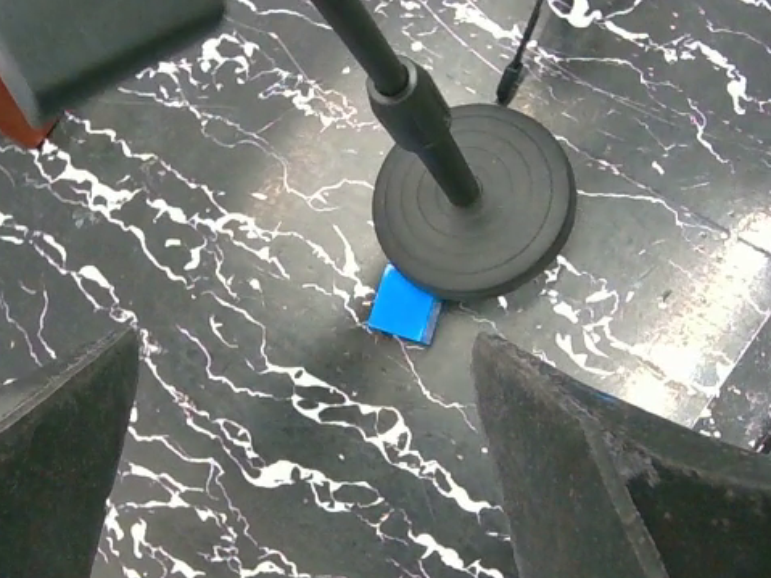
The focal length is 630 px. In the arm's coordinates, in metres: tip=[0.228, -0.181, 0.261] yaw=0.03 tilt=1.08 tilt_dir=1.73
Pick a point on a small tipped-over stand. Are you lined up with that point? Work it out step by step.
Small tipped-over stand: pixel (475, 195)
Going straight down, the gripper lands at: (406, 372)
Offset right in the image: about 0.045 m
Offset up in the image: about 0.092 m
Image right, in the arm's axes = (cos(yaw), sin(yaw)) = (cos(0.03), sin(0.03)) = (1.000, 0.030)
Image up, in the arm's axes = (-sin(yaw), cos(yaw)) = (-0.030, 1.000)
Move = offset right * image right + offset up * image up = 0.045 * (1.000, 0.030) + 0.092 * (-0.030, 1.000) = (0.042, 0.093) m
Target = tip + move = (0.228, -0.181) + (0.042, 0.093) = (0.270, -0.088) m
Length of the move = sqrt(0.042^2 + 0.093^2) = 0.102 m
Lined up (within 0.02 m)? 0.102 >= 0.02, so no
